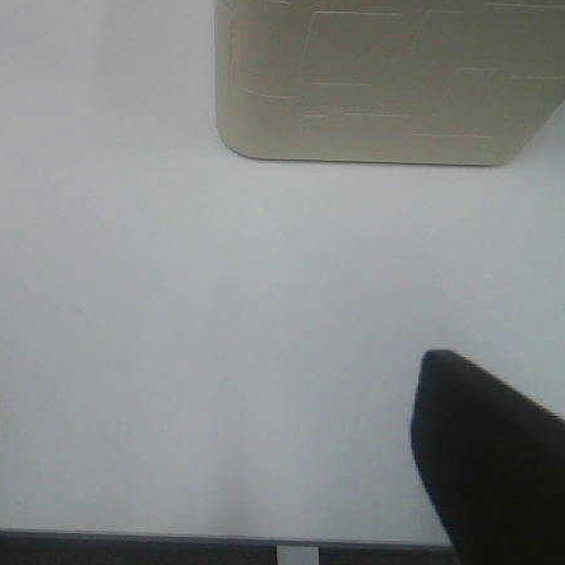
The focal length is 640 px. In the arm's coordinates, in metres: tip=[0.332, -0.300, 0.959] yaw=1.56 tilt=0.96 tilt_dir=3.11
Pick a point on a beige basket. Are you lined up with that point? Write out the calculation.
Beige basket: at (411, 58)
Going straight down, the gripper lands: below the picture
Gap right in the picture ≈ 0.121 m
Gap up in the picture ≈ 0.228 m
Picture right, in the arm's axes = (cos(yaw), sin(yaw)) = (cos(1.56), sin(1.56)) = (0.011, 1.000)
Picture up, in the arm's axes = (-sin(yaw), cos(yaw)) = (-1.000, 0.011)
Move = gap right * picture right + gap up * picture up = 0.121 * (0.011, 1.000) + 0.228 * (-1.000, 0.011) = (-0.227, 0.124) m
Goal = tip + move = (0.332, -0.300) + (-0.227, 0.124) = (0.105, -0.176) m
Distance to move = sqrt((-0.227)^2 + 0.124^2) = 0.259 m
Lined up (within 0.02 m)? 0.259 >= 0.02, so no
